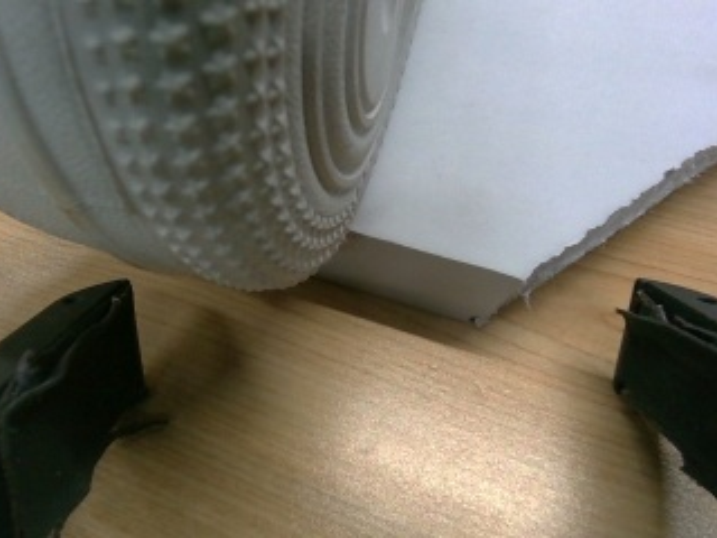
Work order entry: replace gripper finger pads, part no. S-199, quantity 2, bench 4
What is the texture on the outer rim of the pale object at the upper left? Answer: Rows of small raised bumps
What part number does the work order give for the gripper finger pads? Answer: S-199
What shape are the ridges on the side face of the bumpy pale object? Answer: Concentric circles
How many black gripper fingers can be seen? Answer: Two black gripper fingers can be seen.
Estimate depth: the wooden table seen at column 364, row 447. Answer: Approx. 0.093 m.
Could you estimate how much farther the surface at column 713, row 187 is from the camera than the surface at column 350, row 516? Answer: Approx. 0.051 m.
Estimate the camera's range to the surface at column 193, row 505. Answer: Approx. 0.086 m.
